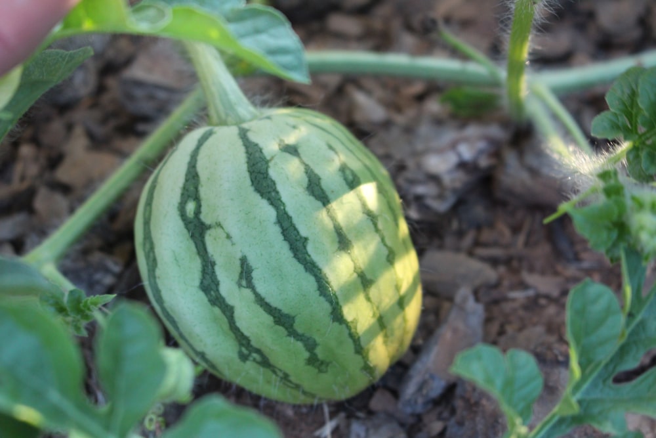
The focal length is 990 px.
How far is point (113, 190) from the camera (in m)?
0.331
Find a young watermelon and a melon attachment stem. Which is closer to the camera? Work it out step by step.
Young watermelon: at (281, 257), depth ~ 25.8 cm
Melon attachment stem: at (219, 87), depth ~ 29.5 cm
Compare the depths: 25.8 < 29.5
Answer: young watermelon
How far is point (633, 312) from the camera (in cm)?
24.1
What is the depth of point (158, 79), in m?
0.388
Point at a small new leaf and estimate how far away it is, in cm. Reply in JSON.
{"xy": [75, 308], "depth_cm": 25.1}
